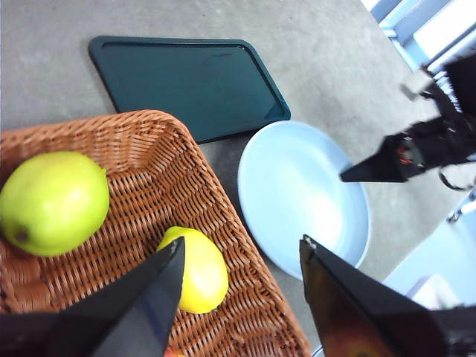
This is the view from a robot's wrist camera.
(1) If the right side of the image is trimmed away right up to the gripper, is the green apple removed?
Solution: No
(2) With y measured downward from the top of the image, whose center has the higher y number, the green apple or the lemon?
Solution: The lemon
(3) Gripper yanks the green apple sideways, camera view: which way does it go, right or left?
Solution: Right
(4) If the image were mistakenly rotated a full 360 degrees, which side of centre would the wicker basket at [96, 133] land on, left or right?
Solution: Left
